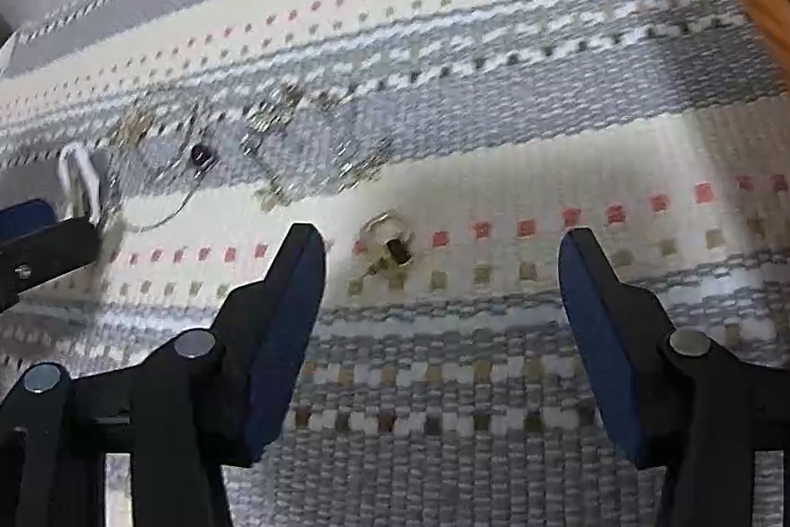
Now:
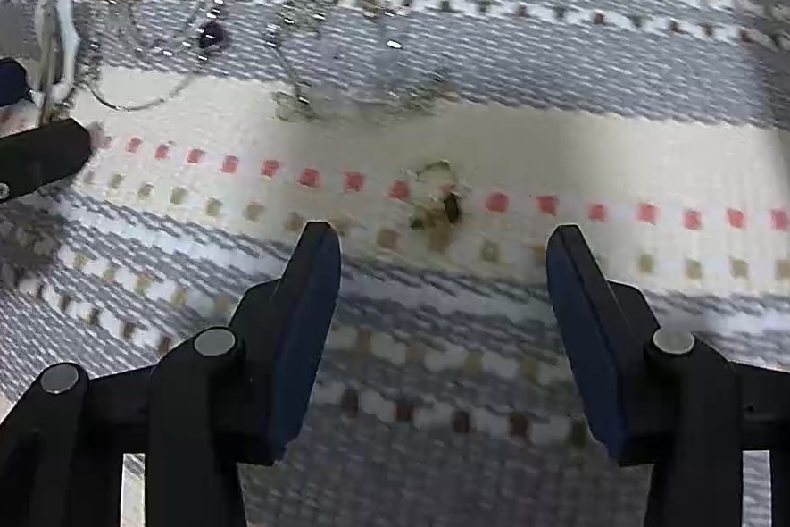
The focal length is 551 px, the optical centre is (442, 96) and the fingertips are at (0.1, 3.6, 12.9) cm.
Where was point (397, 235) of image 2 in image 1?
[362, 283]
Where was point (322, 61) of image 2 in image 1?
[291, 155]
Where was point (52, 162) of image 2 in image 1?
[71, 258]
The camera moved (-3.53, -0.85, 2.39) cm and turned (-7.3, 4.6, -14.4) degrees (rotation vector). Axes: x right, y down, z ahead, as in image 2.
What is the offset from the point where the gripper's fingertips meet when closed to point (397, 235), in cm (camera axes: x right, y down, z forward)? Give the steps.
Match in image 1: (362, 283)
Lens distortion: small
With the camera's turn undone = (362, 283) rotated by (7.3, -4.6, 14.4) degrees = (285, 180)
Parallax in x = 285 - 397 = -112 px
Pixels from centre = 285 - 442 = -157 px
Depth = (focal length * move right - pixels from centre * move ahead) / parallax = (551 * (-3.53) - (-157) * 2.39) / (-112) = (-1945.03 - (-375.23)) / (-112) = -1569.8 / (-112) = 14.0 cm
Right of the camera = (x - centre x) * depth / focal length = (397 - 442) * 14.0 / 551 = -1.1 cm
Down from the camera = (y - centre y) * depth / focal length = (235 - 96) * 14.0 / 551 = 3.5 cm
Offset = (right, down, depth) - fingertips = (-1.1, 3.5, 14.0) - (0.1, 3.6, 12.9) = (-1.2, -0.1, 1.1) cm
Between the fingers? maybe
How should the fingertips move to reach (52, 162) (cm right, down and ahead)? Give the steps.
Match in image 1: (71, 258)
Lens distortion: too large to triangulate
Depth ~ 13.8 cm
Right of the camera ~ -12.1 cm
Down from the camera ~ 2.0 cm
Offset = (right, down, depth) - fingertips = (-12.1, 2.0, 13.8) - (0.1, 3.6, 12.9) = (-12.2, -1.6, 0.9) cm
Between the fingers? no
